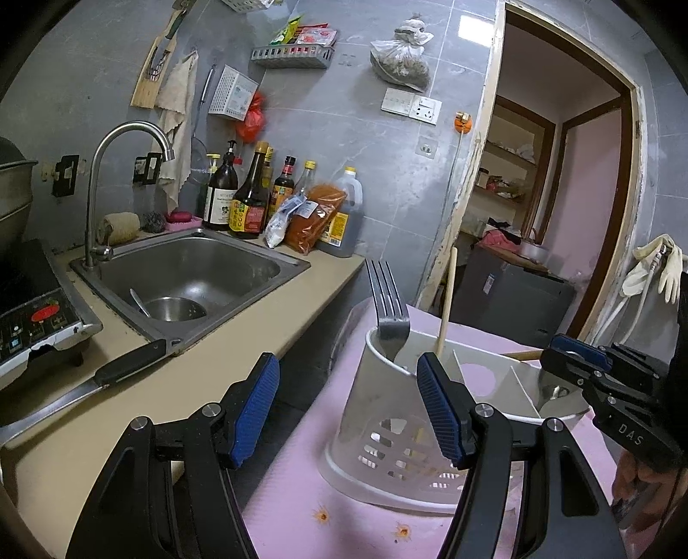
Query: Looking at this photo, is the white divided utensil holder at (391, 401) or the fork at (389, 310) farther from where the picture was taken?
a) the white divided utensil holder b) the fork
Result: b)
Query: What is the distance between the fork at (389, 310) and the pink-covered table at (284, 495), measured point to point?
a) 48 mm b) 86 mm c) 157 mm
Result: c)
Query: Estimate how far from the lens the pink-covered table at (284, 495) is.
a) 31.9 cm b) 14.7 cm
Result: b)
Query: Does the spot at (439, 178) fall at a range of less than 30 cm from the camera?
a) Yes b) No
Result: b)
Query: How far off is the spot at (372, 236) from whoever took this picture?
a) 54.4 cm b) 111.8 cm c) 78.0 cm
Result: c)
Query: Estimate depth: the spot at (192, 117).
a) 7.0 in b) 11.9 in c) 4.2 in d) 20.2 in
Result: d)
